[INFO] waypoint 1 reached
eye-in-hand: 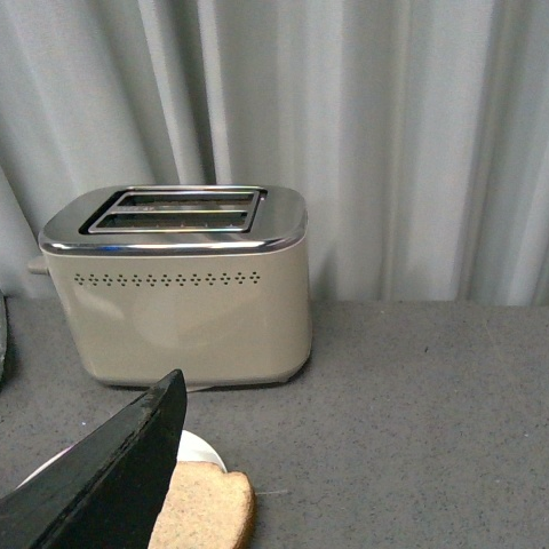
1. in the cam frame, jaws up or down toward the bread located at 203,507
Down
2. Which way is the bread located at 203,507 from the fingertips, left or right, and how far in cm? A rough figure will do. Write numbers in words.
Left: ten centimetres
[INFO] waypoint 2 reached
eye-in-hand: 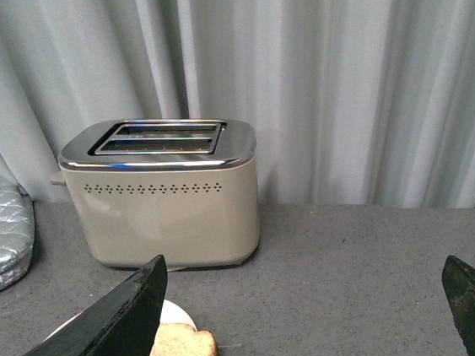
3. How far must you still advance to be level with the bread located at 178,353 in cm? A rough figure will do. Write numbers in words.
Fourteen centimetres
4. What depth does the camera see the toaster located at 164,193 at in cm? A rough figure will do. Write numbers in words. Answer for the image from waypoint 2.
Forty-one centimetres
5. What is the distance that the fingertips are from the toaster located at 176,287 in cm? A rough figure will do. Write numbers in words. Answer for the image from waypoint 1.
Thirty-four centimetres
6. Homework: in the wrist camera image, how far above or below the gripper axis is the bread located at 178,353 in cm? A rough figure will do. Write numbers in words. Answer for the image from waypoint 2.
Down: twenty-six centimetres
